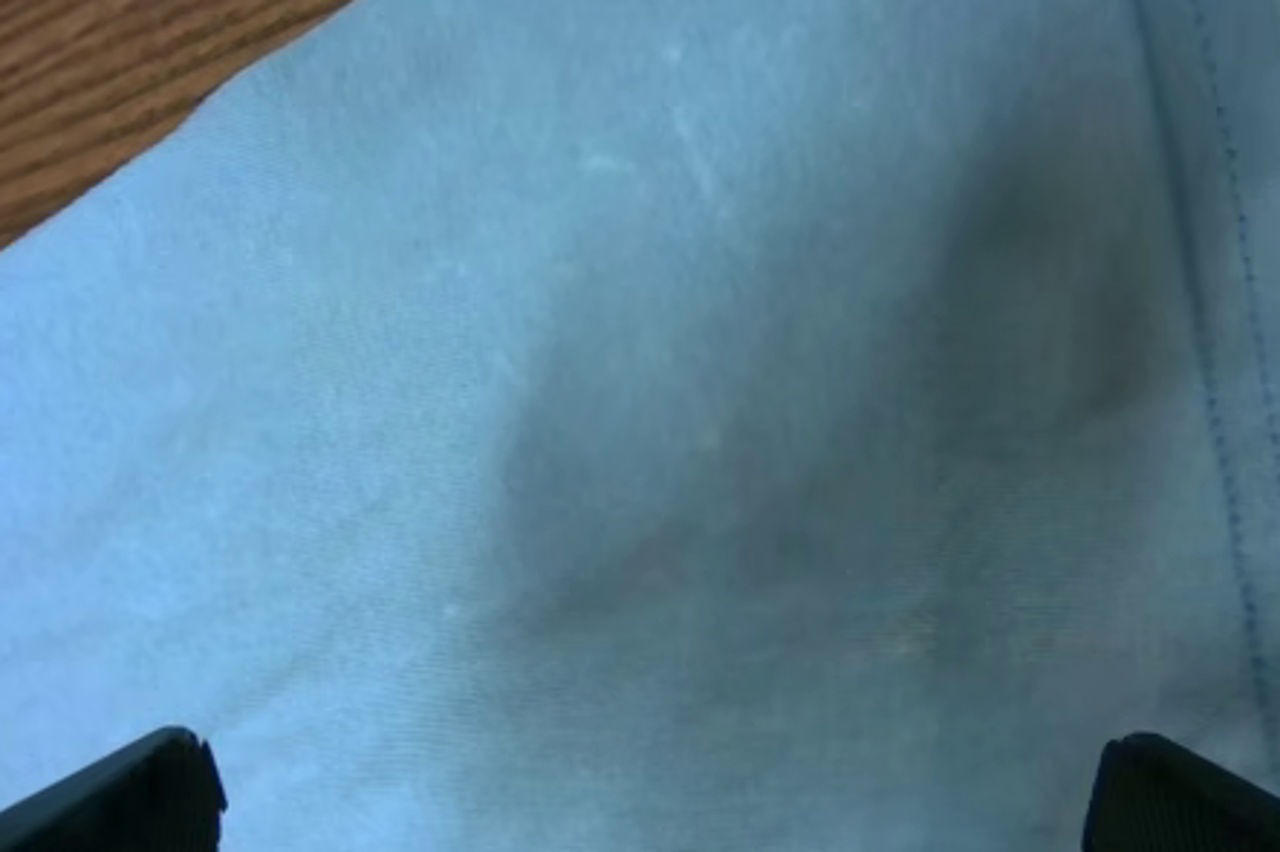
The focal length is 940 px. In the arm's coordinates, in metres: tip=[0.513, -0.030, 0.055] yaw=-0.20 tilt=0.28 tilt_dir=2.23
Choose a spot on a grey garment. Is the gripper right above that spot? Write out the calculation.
Grey garment: at (697, 423)
Spot straight below the gripper: (732, 570)
Error right in the picture ≈ -0.007 m
Error up in the picture ≈ 0.023 m
Picture right, in the arm's axes = (cos(yaw), sin(yaw)) = (cos(-0.20), sin(-0.20)) = (0.980, -0.199)
Picture up, in the arm's axes = (-sin(yaw), cos(yaw)) = (0.199, 0.980)
Move = error right * picture right + error up * picture up = -0.007 * (0.980, -0.199) + 0.023 * (0.199, 0.980) = (-0.002, 0.024) m
New position = tip + move = (0.513, -0.030) + (-0.002, 0.024) = (0.511, -0.006) m
Length of the move = sqrt((-0.002)^2 + 0.024^2) = 0.024 m
Lined up (within 0.02 m)? 0.024 >= 0.02, so no
